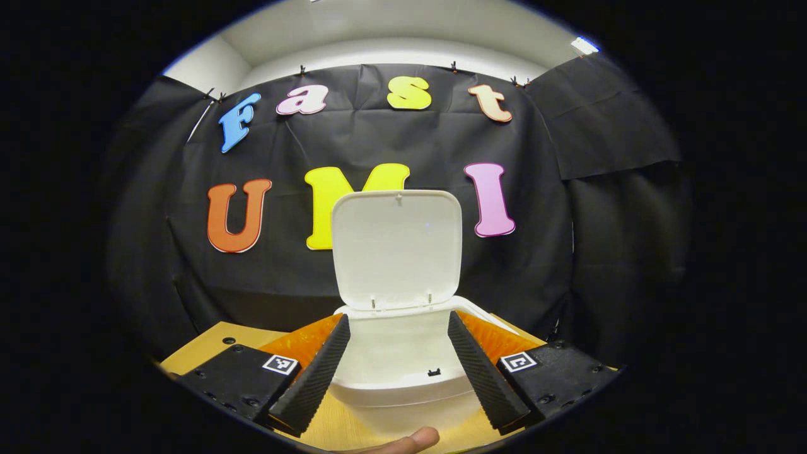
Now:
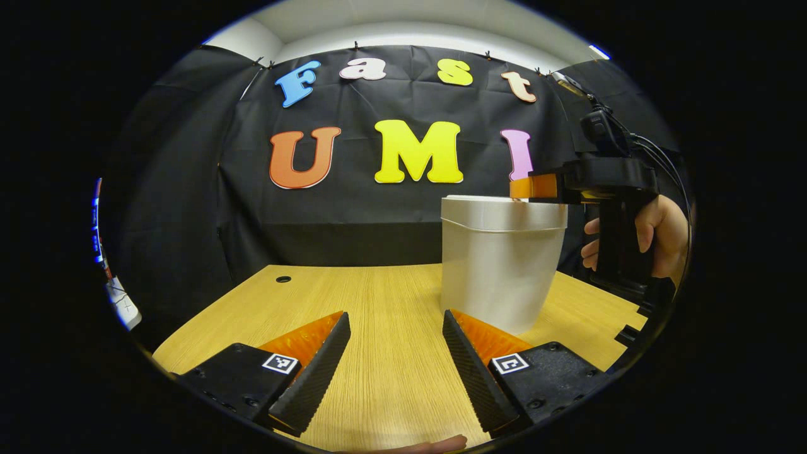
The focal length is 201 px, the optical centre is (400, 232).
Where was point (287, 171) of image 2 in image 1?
[222, 232]
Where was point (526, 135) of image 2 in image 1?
[498, 168]
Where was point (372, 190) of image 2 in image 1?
[304, 258]
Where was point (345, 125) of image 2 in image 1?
[276, 177]
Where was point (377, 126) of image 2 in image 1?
[307, 177]
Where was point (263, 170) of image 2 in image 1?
[203, 228]
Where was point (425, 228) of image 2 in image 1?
hidden
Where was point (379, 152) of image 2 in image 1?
[311, 211]
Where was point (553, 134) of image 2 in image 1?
[534, 161]
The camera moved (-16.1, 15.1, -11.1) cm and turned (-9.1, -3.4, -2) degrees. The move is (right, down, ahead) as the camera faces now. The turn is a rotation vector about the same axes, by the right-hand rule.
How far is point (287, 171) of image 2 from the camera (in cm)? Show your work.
In image 1: (222, 232)
Lens distortion: too large to triangulate
Depth ≈ 62.8 cm
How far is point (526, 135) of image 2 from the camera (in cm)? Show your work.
In image 1: (498, 168)
Lens distortion: too large to triangulate
Depth ≈ 66.6 cm
